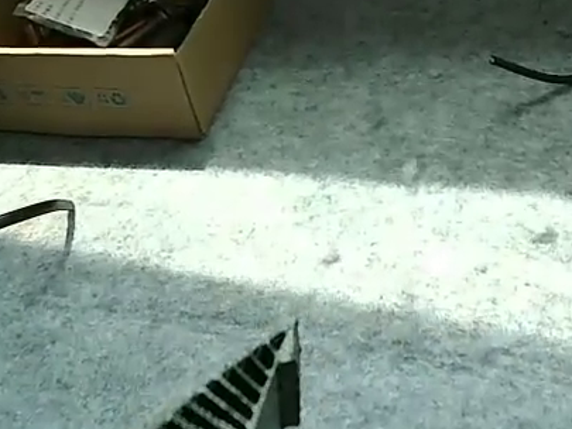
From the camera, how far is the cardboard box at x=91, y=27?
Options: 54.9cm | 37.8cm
37.8cm

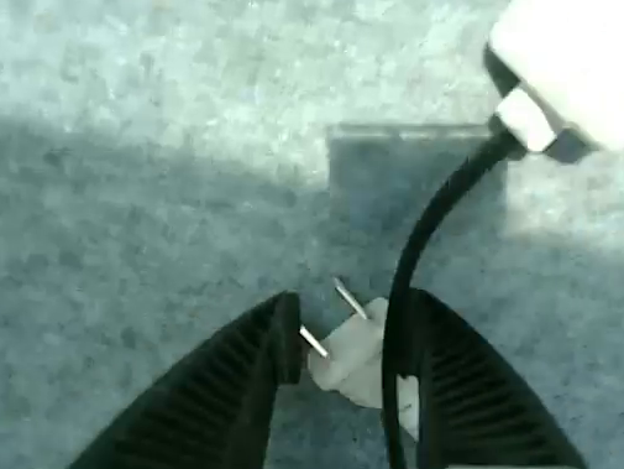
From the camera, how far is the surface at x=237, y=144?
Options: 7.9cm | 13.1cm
13.1cm

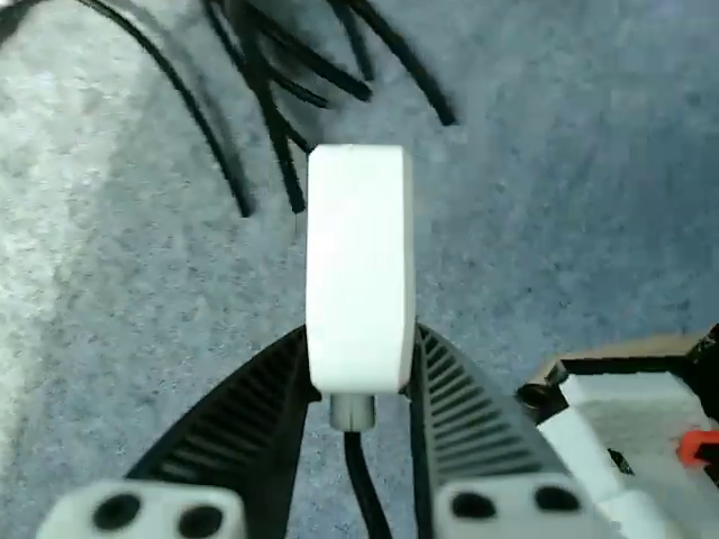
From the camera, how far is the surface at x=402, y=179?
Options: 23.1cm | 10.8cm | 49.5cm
10.8cm

